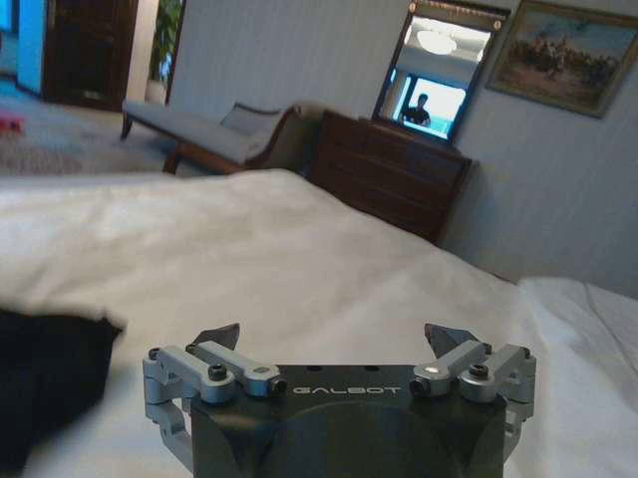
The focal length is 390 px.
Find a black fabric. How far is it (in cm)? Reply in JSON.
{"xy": [54, 356], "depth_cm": 37.0}
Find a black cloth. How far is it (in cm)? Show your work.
Position in the image: (415, 115)
Edges: (404, 116), (429, 116)
Apparent size = 429 - 404 = 25 px
Physical size ≈ 19.6 cm
Distance from the camera = focal length * physical size / apparent size = 390 * 19.6 / 25 = 305.8 cm
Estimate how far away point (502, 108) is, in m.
2.871
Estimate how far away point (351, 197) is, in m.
3.020
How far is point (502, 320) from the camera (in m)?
0.925
